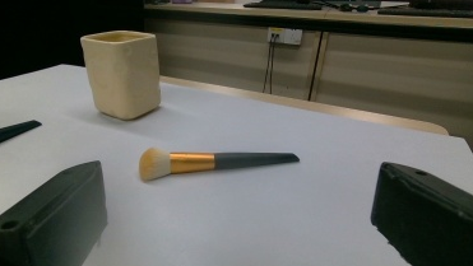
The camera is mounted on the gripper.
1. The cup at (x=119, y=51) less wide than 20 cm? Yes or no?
Yes
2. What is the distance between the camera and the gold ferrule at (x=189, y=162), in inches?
Maybe 11 in.
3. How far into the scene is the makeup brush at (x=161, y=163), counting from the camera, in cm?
Maybe 28 cm.
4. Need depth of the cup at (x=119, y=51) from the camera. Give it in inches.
The camera is 14 in from the cup at (x=119, y=51).
